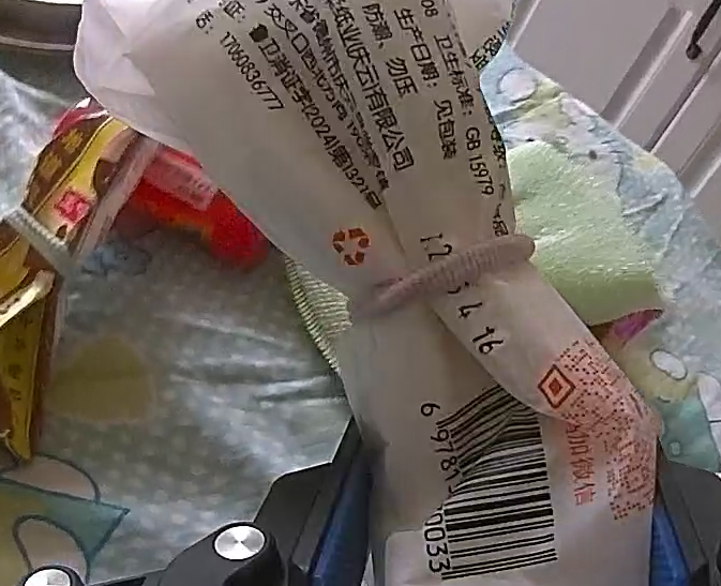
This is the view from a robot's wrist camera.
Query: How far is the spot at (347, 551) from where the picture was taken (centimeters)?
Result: It's about 8.9 centimeters away.
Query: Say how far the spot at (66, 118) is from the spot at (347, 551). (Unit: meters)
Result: 0.174 meters or so.
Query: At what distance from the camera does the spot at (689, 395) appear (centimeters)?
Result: Depth: 26.3 centimeters.
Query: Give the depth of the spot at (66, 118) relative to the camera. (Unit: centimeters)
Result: That's 20.0 centimeters.
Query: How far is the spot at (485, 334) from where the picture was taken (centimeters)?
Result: It's about 9.1 centimeters away.
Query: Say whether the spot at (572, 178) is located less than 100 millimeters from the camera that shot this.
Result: No.
